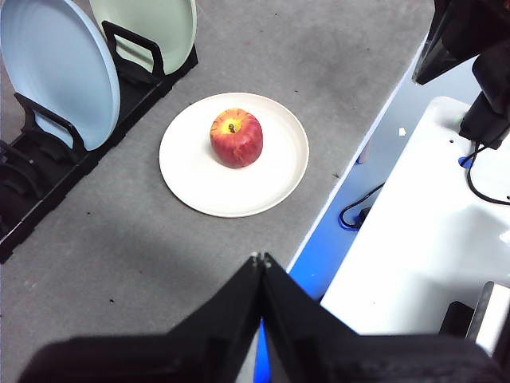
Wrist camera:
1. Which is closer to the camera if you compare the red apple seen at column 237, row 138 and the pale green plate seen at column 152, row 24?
I'd say the red apple.
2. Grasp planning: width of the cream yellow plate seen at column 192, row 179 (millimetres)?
About 207 millimetres across.
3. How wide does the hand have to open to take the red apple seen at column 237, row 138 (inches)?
Roughly 2.7 inches.
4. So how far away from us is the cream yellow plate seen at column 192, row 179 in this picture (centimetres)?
Looks like 49.2 centimetres.
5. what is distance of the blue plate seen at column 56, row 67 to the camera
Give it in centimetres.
About 47.4 centimetres from the camera.
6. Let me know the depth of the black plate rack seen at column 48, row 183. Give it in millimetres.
Approximately 465 millimetres.
